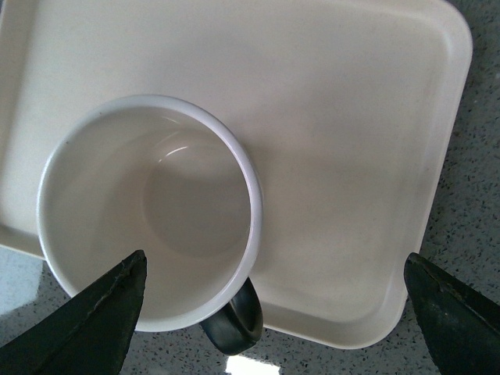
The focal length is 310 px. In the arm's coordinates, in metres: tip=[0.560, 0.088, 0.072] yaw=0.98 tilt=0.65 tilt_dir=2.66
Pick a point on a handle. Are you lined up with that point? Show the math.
Handle: at (233, 328)
Spot straight below the gripper: (274, 245)
Gap right in the image ≈ -0.018 m
Gap up in the image ≈ -0.033 m
Image right, in the arm's axes = (cos(yaw), sin(yaw)) = (cos(0.98), sin(0.98)) = (0.557, 0.830)
Image up, in the arm's axes = (-sin(yaw), cos(yaw)) = (-0.830, 0.557)
Move = gap right · image right + gap up · image up = -0.018 · (0.557, 0.830) + (-0.033) · (-0.830, 0.557) = (0.017, -0.033) m
New position = tip + move = (0.560, 0.088) + (0.017, -0.033) = (0.577, 0.055) m
Distance to move = √(0.017² + (-0.033)²) = 0.037 m
Lined up (within 0.02 m)? 0.037 ≥ 0.02, so no
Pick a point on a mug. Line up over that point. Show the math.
Mug: at (150, 175)
Spot straight below the gripper: (274, 245)
Gap right in the image ≈ -0.084 m
Gap up in the image ≈ 0.046 m
Image right, in the arm's axes = (cos(yaw), sin(yaw)) = (cos(0.98), sin(0.98)) = (0.557, 0.830)
Image up, in the arm's axes = (-sin(yaw), cos(yaw)) = (-0.830, 0.557)
Move = gap right · image right + gap up · image up = -0.084 · (0.557, 0.830) + 0.046 · (-0.830, 0.557) = (-0.085, -0.044) m
New position = tip + move = (0.560, 0.088) + (-0.085, -0.044) = (0.475, 0.044) m
Distance to move = √((-0.085)² + (-0.044)²) = 0.096 m
Already lined up (within 0.02 m)? 0.096 ≥ 0.02, so no
